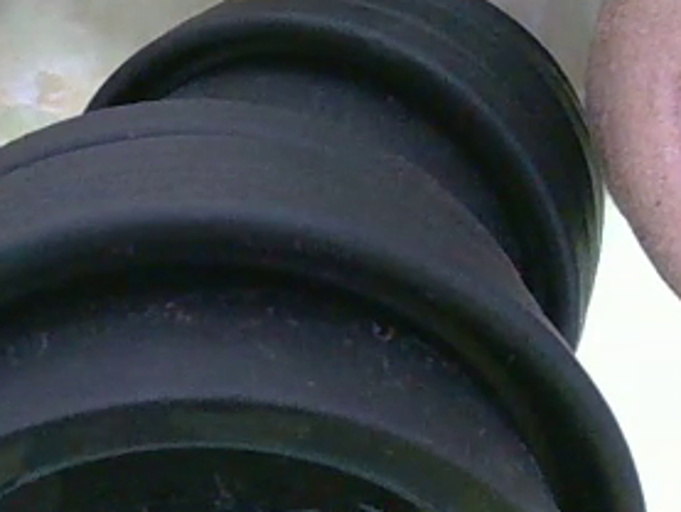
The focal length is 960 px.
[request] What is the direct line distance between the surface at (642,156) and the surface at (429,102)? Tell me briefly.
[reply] Just about 2.7 centimetres.
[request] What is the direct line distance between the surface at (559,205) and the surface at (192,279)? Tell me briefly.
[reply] Just about 7.5 centimetres.
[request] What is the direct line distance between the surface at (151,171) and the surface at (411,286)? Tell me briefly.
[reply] Just about 2.4 centimetres.
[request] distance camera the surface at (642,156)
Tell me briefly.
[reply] 12.5 centimetres from the camera.
